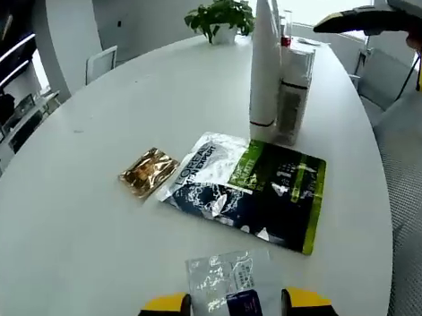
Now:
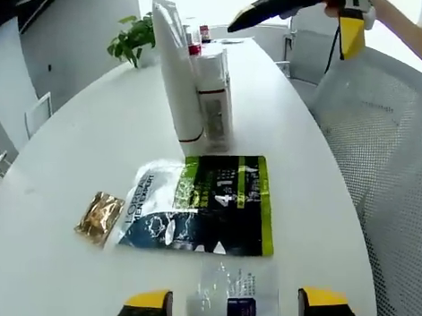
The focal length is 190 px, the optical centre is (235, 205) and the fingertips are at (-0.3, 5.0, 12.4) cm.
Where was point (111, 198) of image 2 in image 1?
[166, 157]
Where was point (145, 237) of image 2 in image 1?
[192, 203]
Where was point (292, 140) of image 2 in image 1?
[352, 154]
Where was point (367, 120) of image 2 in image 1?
[421, 157]
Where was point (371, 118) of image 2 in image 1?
out of view
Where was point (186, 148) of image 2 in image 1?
[254, 131]
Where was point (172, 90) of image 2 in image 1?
[258, 73]
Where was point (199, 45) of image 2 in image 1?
[289, 38]
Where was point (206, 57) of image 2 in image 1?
[295, 52]
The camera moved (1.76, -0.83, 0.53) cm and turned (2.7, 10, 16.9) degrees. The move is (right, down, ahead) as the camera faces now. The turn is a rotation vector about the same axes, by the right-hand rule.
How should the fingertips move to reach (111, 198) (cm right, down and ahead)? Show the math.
In image 1: (166, 157)
Lens distortion: too large to triangulate
Estimated depth ≈ 19.5 cm
Right of the camera ≈ -15.0 cm
Down from the camera ≈ -0.8 cm
From the fingertips = (right, down, depth) - fingertips = (-15.0, -0.8, 19.5) - (-0.3, 5.0, 12.4) = (-14.7, -5.8, 7.1) cm
Is that point where the fingertips would close? no
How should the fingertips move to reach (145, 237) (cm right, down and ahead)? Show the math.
In image 1: (192, 203)
Lens distortion: too large to triangulate
Estimated depth ≈ 16.4 cm
Right of the camera ≈ -8.5 cm
Down from the camera ≈ 3.1 cm
From the fingertips = (right, down, depth) - fingertips = (-8.5, 3.1, 16.4) - (-0.3, 5.0, 12.4) = (-8.2, -1.9, 4.0) cm
Is that point where the fingertips would close? no
